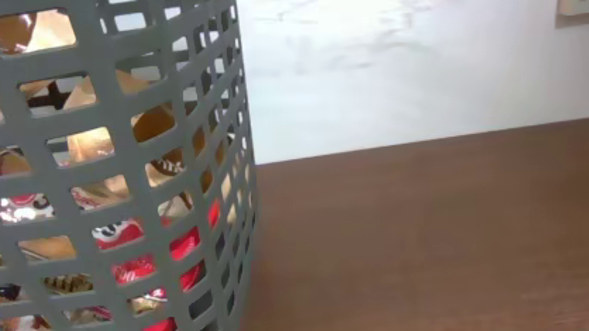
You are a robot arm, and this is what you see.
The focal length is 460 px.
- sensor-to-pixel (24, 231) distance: 22 cm.
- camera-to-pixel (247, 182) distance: 38 cm.
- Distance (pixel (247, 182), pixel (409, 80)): 30 cm.
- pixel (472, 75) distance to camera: 58 cm.
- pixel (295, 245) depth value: 44 cm.
